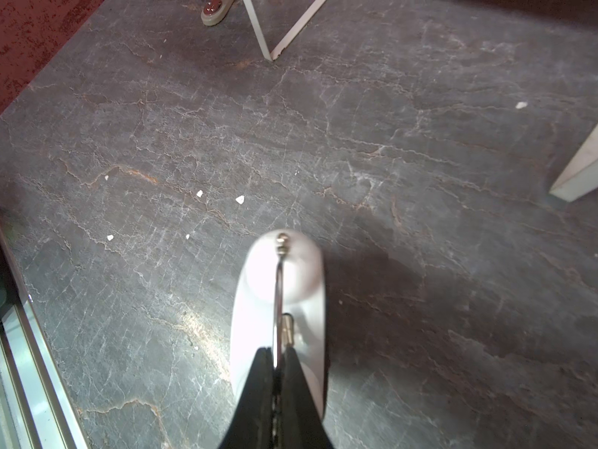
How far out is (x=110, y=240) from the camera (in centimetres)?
26.1

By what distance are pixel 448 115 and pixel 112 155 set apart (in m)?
0.376

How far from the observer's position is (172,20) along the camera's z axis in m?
0.361

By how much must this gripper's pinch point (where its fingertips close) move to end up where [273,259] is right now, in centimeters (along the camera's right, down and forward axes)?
(-0.3, -3.4, 1.7)

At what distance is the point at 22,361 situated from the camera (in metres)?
0.239

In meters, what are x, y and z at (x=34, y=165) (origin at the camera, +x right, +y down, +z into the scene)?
(-0.394, -0.081, 0.333)

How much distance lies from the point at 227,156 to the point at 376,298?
0.190 meters

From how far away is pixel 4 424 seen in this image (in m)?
0.220

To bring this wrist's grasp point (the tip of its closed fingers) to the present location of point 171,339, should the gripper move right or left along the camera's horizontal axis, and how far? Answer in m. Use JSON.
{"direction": "left", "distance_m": 0.105}

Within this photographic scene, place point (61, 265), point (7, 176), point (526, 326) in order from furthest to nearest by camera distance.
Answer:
1. point (7, 176)
2. point (61, 265)
3. point (526, 326)

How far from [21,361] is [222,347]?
236 mm

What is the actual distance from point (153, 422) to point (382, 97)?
0.330 m

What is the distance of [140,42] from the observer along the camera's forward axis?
36.4cm

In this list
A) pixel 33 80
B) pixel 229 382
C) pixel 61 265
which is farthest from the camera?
pixel 33 80

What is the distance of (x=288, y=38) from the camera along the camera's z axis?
292 millimetres

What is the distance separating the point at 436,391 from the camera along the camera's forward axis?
17.1 cm

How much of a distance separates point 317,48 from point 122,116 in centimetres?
27.0

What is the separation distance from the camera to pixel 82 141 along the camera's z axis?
0.324 m

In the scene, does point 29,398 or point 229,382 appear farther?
point 29,398

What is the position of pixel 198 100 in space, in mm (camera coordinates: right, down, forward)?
(-125, -142, 296)

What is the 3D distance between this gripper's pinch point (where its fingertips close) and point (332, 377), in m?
0.107

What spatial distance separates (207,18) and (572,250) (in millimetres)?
436

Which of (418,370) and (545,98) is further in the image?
(545,98)

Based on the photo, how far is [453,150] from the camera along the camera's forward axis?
0.706 feet

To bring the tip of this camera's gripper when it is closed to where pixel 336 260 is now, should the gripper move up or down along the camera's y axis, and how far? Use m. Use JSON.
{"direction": "up", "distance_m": 0.022}

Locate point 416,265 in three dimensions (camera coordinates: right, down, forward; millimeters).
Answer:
(85, 28, 195)

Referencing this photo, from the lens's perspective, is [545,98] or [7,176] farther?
[7,176]
